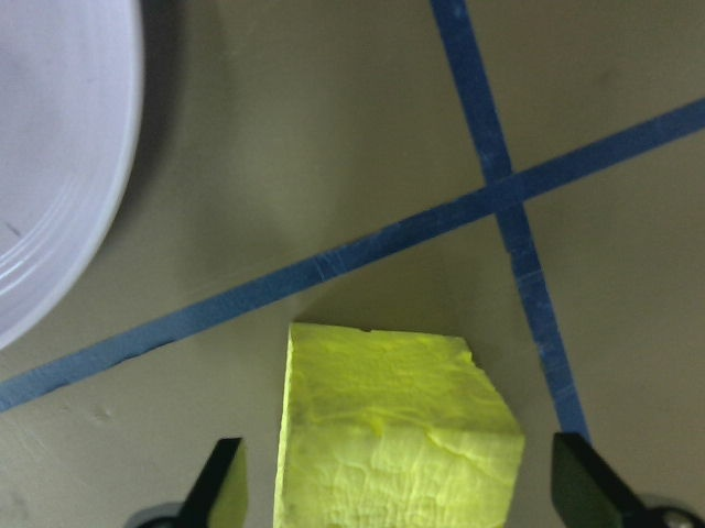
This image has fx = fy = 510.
Q: Report the depth value at the block @ 398,429. In mm, please. A rough figure will do.
A: The camera is 124 mm from the block @ 398,429.
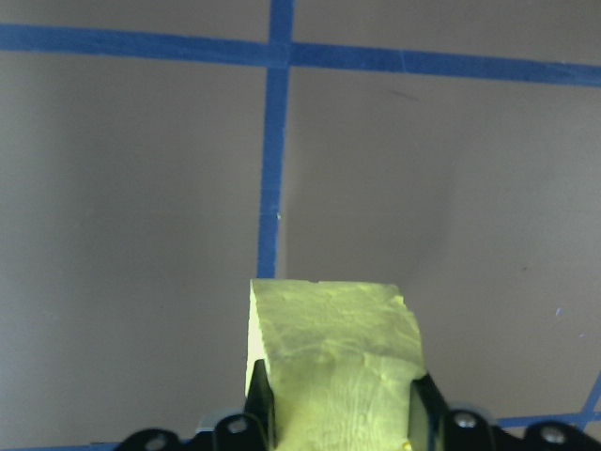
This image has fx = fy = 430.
Q: Report the depth value at the block @ 331,362. In mm, please. A rough figure will do.
A: The camera is 133 mm from the block @ 331,362.
